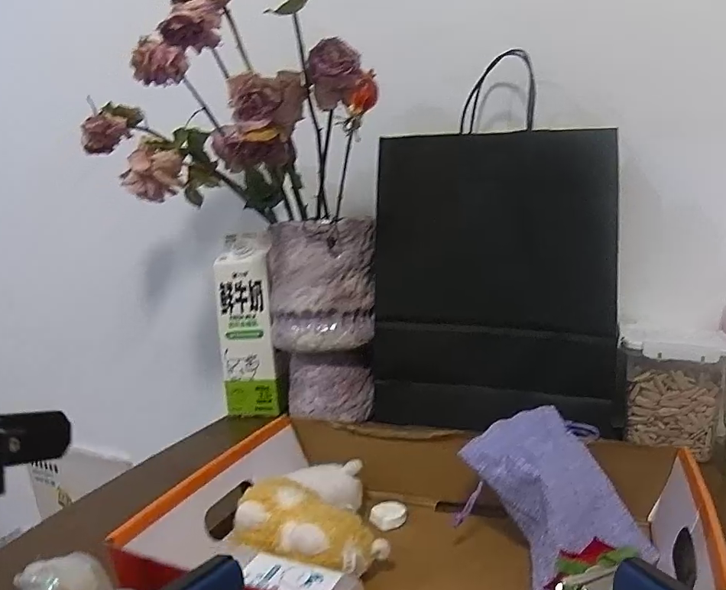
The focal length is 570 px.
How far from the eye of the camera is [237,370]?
0.716 meters

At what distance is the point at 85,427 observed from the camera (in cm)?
104.7

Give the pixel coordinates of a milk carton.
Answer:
[247,334]

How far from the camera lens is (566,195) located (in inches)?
20.23

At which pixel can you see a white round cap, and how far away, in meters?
[390, 515], 0.415 meters

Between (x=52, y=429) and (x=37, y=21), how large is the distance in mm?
1207

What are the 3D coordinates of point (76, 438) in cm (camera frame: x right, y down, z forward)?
(-61.2, 26.7, 106.9)

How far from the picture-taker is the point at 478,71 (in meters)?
0.644

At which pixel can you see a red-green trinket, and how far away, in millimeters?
(587, 582), 268 millimeters

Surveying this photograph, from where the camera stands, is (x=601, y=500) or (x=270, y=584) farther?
(x=601, y=500)

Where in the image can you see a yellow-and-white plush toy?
(308, 521)

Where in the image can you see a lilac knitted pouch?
(552, 487)

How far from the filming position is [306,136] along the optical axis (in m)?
0.660

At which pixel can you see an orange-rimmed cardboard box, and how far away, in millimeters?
(709, 510), 265 millimeters

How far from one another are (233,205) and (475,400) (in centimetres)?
46.3

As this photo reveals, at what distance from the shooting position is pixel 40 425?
0.628ft

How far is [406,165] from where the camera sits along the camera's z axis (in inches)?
23.19

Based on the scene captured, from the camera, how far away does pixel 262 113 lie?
533mm

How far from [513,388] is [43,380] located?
101.0 cm

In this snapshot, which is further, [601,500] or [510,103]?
[510,103]

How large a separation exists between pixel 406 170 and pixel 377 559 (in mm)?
394

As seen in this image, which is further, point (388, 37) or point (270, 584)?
point (388, 37)

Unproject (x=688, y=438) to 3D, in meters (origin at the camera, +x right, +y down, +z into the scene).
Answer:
(0.323, 0.130, 0.485)
